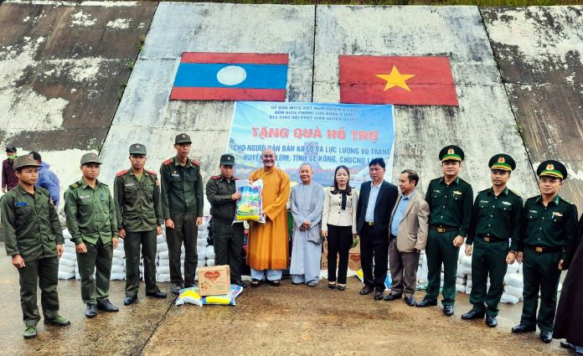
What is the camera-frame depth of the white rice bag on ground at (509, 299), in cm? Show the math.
Opposite edges: (500, 297), (518, 302)
Real size parallel to the image plane ≈ 22.0 cm
Size in pixels = √((518 − 500)² + (302 − 297)²) = 19 px
Focal length ≈ 560 px
Depth = focal length × real size ÷ size in pixels = 560 × 22.0 ÷ 19 = 648.4 cm
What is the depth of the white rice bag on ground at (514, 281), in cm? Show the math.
Opposite edges: (504, 281), (523, 281)
Real size parallel to the image plane ≈ 22.5 cm
Size in pixels = 523 − 504 = 19 px
Depth = focal length × real size ÷ size in pixels = 560 × 22.5 ÷ 19 = 663.2 cm
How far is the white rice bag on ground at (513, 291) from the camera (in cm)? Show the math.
Opposite edges: (504, 288), (522, 293)
Real size parallel to the image plane ≈ 22.9 cm
Size in pixels = √((522 − 504)² + (293 − 288)²) = 19 px
Depth = focal length × real size ÷ size in pixels = 560 × 22.9 ÷ 19 = 674.9 cm
